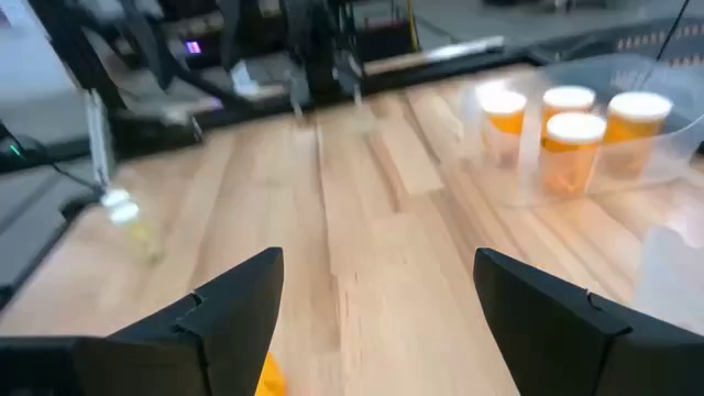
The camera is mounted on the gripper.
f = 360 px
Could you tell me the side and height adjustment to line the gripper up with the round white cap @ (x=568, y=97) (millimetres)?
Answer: right by 208 millimetres, up by 26 millimetres
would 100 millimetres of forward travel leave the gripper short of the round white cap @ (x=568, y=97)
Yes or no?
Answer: yes
